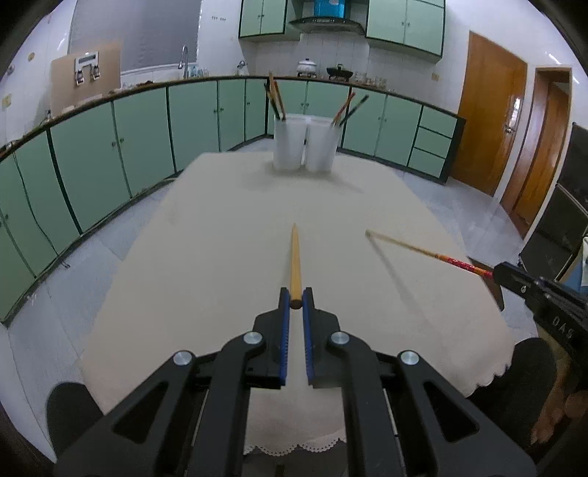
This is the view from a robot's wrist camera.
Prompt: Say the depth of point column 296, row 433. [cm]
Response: 13.7 cm

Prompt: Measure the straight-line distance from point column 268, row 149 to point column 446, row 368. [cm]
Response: 231.8 cm

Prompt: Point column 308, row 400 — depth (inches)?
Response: 6.4 in

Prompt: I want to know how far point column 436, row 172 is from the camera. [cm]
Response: 193.9 cm

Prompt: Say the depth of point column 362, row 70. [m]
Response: 2.028 m

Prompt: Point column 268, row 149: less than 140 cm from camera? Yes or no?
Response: no

